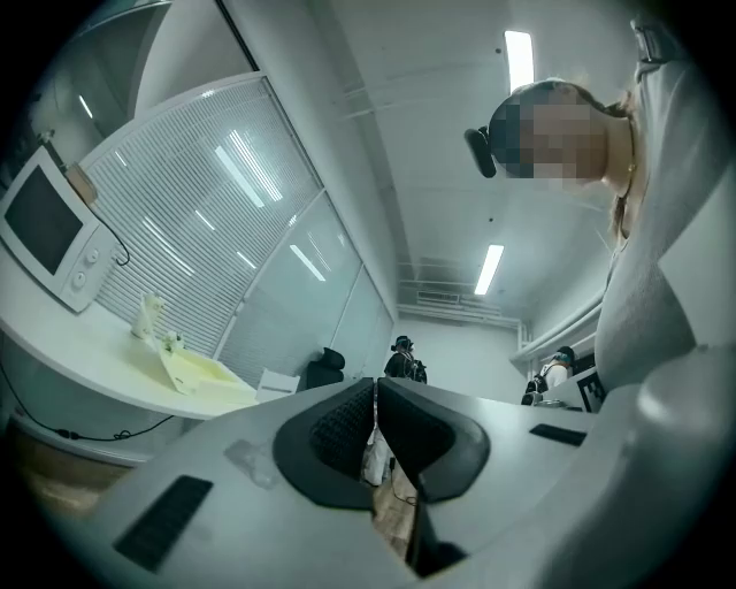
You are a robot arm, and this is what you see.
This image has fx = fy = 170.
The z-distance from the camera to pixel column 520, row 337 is 2.85 m.
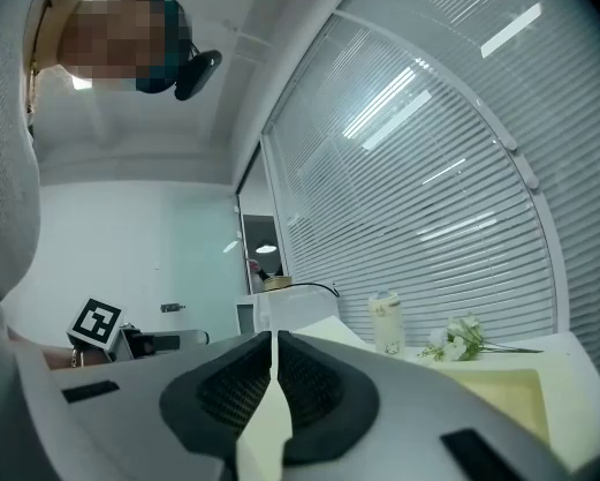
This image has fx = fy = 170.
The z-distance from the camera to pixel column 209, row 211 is 1.78 m.
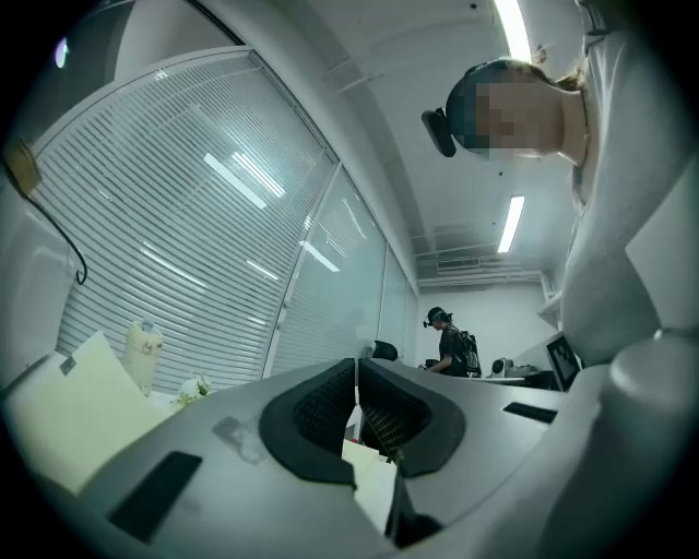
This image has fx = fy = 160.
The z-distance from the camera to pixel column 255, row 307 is 0.58 m.
